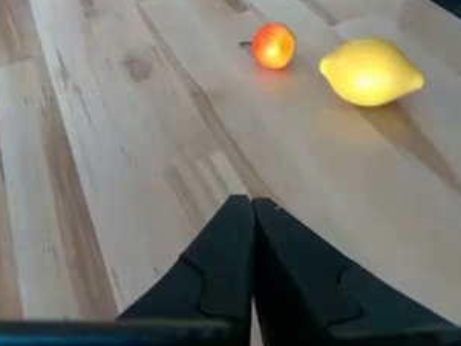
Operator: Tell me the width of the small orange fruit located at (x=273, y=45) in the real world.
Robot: 0.030 meters
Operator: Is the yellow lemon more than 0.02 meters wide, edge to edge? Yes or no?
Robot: yes
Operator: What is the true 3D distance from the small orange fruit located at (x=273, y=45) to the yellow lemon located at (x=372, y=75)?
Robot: 0.078 meters
